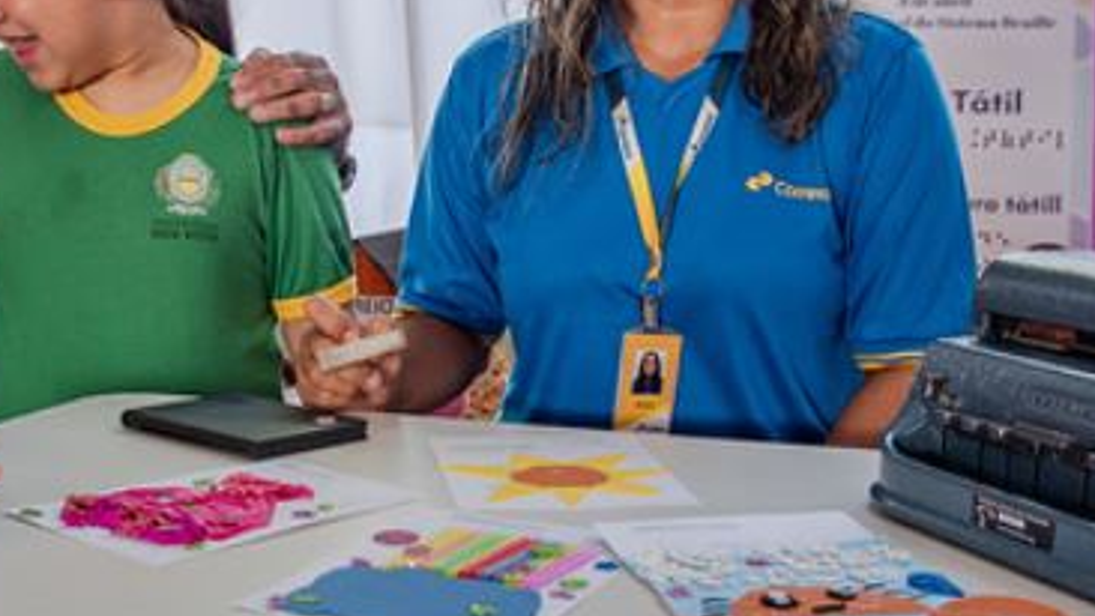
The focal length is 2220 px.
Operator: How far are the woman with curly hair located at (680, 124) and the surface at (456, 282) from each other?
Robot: 0.27 m
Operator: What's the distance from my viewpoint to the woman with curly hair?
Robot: 1.98 m
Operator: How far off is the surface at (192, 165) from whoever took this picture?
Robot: 2.02 m
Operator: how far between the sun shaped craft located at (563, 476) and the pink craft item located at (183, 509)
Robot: 0.29 m
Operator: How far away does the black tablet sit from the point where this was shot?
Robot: 1.74 m
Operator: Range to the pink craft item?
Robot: 1.53 m
